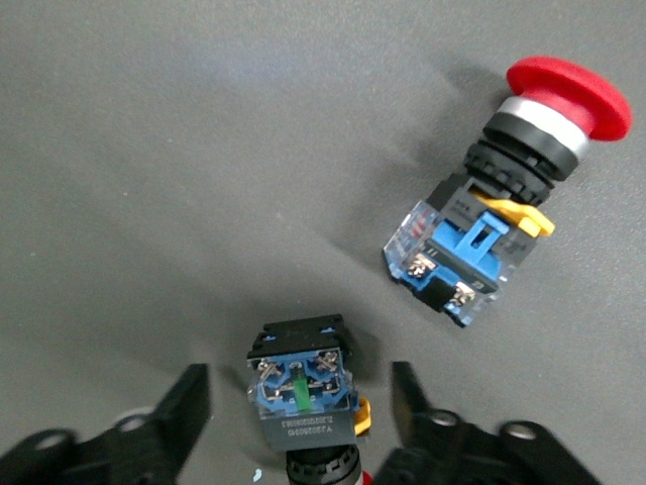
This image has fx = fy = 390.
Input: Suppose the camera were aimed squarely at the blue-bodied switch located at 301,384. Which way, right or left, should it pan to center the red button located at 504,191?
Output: right
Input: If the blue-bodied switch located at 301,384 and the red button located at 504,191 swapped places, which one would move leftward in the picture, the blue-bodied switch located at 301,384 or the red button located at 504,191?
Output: the red button
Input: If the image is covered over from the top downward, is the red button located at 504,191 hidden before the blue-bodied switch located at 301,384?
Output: yes
